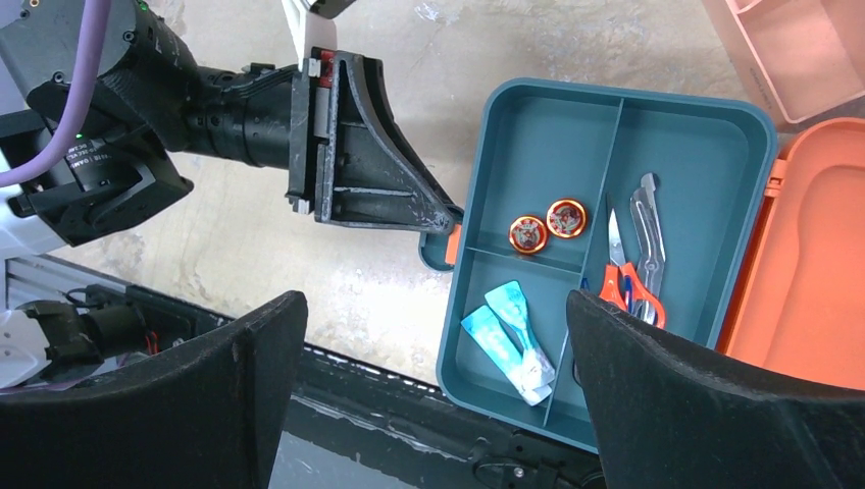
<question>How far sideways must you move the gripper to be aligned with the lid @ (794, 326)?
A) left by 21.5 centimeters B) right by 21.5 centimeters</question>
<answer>B</answer>
